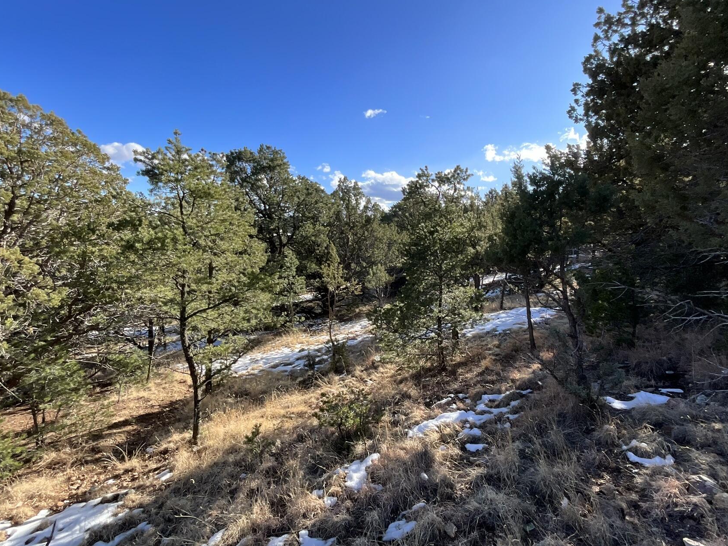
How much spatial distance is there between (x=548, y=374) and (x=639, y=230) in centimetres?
395

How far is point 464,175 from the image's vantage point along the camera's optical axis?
20008 millimetres

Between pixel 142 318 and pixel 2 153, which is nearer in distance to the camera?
pixel 2 153

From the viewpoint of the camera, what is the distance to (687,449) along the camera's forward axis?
3126 mm

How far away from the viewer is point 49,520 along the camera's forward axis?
4.46 metres

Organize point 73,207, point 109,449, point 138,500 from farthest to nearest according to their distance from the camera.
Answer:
point 109,449
point 73,207
point 138,500

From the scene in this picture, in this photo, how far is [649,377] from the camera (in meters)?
5.06

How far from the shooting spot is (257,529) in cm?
344

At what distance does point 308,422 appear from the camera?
652cm

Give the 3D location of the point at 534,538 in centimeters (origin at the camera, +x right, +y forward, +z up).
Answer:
(143, 258, -221)

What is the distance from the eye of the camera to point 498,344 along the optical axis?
920 cm

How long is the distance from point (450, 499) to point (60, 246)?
7.01 meters

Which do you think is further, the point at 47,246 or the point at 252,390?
the point at 252,390

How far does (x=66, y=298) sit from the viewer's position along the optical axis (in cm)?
543

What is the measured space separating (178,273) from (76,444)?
18.0 feet

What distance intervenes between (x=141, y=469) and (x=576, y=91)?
12296 mm

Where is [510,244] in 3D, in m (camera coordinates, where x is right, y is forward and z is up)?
(2.87, 6.08, 0.56)

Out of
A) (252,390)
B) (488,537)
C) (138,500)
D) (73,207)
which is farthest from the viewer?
(252,390)

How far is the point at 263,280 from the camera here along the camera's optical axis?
6.40 meters

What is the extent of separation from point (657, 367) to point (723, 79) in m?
4.24

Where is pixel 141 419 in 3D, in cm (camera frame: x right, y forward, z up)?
(-643, 900, -424)

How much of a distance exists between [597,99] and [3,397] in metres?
12.9

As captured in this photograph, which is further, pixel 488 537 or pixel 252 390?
pixel 252 390
